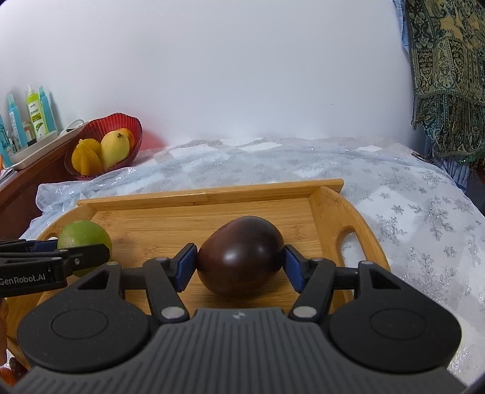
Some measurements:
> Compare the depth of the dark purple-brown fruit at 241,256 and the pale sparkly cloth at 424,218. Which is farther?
The pale sparkly cloth.
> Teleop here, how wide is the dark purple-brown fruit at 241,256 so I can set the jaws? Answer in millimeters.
Approximately 58 millimeters.
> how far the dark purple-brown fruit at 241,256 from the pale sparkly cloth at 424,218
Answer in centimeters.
Approximately 23.7 centimeters.
